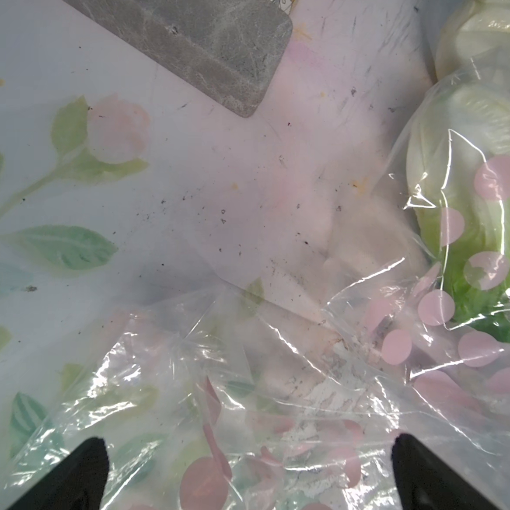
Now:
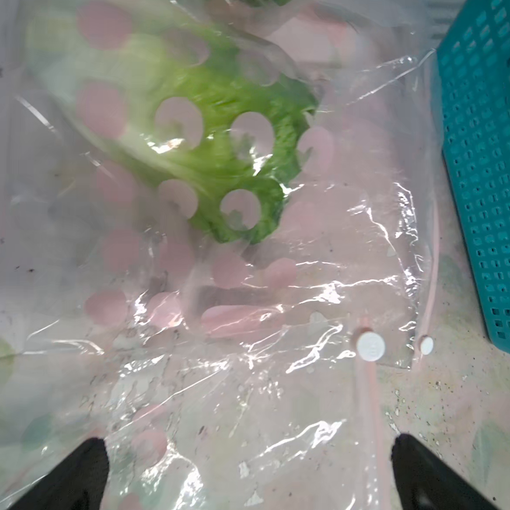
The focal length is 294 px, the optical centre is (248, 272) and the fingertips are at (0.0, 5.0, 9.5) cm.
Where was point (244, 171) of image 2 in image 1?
out of view
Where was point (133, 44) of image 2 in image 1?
out of view
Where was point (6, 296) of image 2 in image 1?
[280, 251]
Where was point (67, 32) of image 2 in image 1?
[502, 114]
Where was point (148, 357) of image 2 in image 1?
[352, 378]
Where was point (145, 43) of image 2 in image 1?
out of view
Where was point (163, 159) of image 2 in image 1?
[501, 237]
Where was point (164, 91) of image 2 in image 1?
out of view
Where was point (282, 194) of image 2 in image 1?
out of view
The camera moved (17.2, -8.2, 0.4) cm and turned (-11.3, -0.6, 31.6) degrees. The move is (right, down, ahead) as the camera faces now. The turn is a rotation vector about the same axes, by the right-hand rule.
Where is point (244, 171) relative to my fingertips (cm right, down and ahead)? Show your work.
Same point in image 1: out of view, so can't triangulate
Depth by eye ≈ 16.6 cm
Right of the camera ≈ -0.2 cm
Down from the camera ≈ -5.3 cm
Offset = (right, down, depth) - fingertips = (-0.2, -5.3, 16.6) - (0.0, 5.0, 9.5) = (-0.2, -10.3, 7.1) cm
Between the fingers? no
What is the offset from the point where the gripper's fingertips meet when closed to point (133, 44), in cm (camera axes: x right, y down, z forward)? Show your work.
Same point in image 1: out of view, so can't triangulate
Depth by eye ≈ 15.0 cm
Right of the camera ≈ -5.9 cm
Down from the camera ≈ -10.9 cm
Offset = (right, down, depth) - fingertips = (-5.9, -10.9, 15.0) - (0.0, 5.0, 9.5) = (-5.9, -15.9, 5.5) cm
Between the fingers? no
